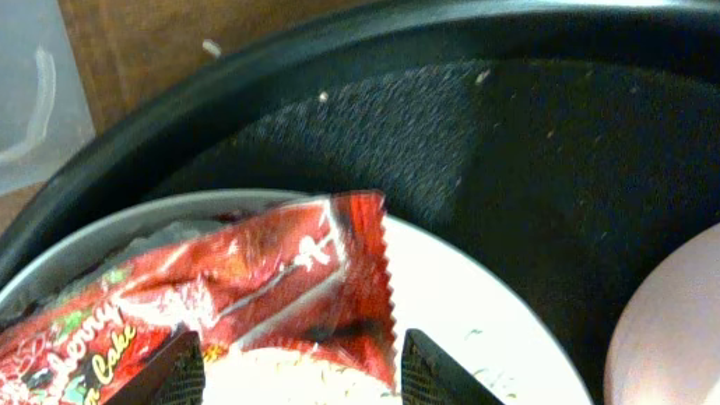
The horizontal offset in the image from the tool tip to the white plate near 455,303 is 4.3 cm right.
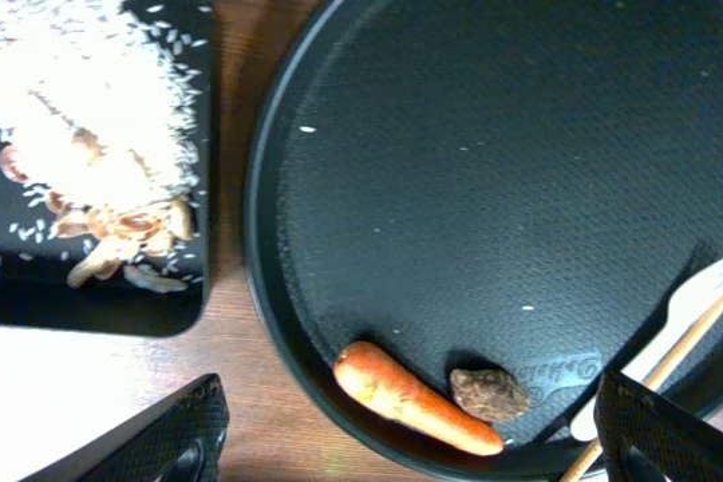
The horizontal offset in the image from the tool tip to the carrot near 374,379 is 2.4 cm left.
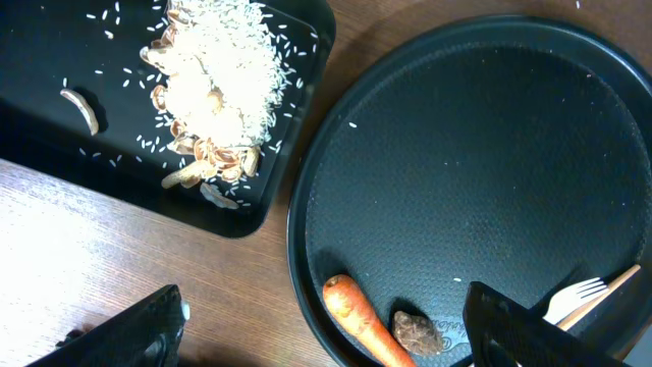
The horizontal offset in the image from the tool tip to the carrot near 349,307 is 1.9 cm right.
